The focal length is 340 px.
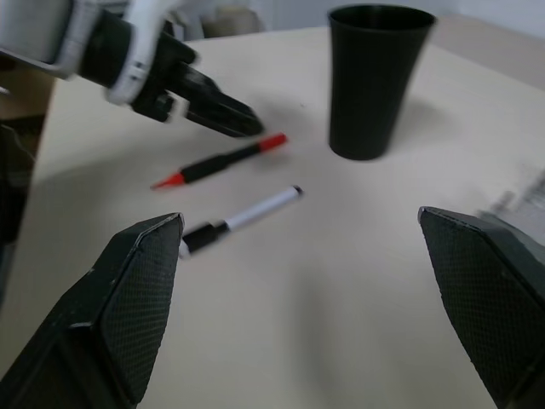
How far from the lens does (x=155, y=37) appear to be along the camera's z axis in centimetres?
21.7

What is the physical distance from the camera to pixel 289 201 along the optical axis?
0.269 m

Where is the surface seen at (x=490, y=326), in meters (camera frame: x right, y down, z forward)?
(0.046, 0.025, 0.068)

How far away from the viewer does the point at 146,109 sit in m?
0.246

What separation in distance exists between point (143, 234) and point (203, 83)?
0.202 meters

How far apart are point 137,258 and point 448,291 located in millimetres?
75

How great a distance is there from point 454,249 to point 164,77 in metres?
0.220

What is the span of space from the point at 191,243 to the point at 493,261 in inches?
7.30

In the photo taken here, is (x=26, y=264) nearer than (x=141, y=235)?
No

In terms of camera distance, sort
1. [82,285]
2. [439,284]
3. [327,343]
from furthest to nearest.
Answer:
[327,343]
[439,284]
[82,285]

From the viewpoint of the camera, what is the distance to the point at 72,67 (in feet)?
0.659

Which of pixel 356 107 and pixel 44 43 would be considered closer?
pixel 44 43

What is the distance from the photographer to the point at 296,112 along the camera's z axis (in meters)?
0.375

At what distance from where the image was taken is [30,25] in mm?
178

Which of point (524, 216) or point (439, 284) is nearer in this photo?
point (439, 284)

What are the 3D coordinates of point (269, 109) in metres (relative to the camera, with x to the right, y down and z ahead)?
(0.001, -0.107, 0.381)

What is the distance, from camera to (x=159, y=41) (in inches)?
8.81

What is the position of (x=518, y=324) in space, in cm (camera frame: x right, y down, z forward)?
(4.6, 2.2, 6.1)

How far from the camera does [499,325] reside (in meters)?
0.066

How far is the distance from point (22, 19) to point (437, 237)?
0.727 ft

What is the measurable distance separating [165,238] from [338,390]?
0.412 feet

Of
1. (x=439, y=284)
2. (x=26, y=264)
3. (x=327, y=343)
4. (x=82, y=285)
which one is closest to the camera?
(x=82, y=285)

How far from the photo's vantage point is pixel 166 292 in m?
0.085
